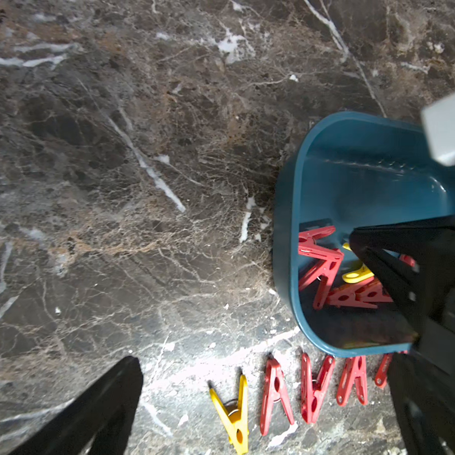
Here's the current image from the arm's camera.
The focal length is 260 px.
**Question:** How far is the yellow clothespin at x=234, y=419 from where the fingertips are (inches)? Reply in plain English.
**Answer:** Straight-line range from the fingertips to the yellow clothespin at x=234, y=419: 6.1 inches.

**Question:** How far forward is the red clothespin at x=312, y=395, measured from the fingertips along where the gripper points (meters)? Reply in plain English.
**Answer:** Counting only the direction the gripper points, the red clothespin at x=312, y=395 is ahead of the jaw tips by 0.076 meters.

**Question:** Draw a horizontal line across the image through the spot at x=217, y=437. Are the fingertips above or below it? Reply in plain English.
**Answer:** In the image, the fingertips are above the spot at x=217, y=437.

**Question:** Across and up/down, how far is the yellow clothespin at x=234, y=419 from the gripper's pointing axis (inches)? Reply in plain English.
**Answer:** In the gripper frame, pointing the fingers straight at the yellow clothespin at x=234, y=419 calls for a shift of 0.9 inches left and 5.6 inches down.

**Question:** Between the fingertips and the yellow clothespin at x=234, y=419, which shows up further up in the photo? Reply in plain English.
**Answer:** The fingertips are further up in the photo.

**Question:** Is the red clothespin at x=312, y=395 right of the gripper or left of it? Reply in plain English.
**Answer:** In this image, the red clothespin at x=312, y=395 sits on the gripper's right.

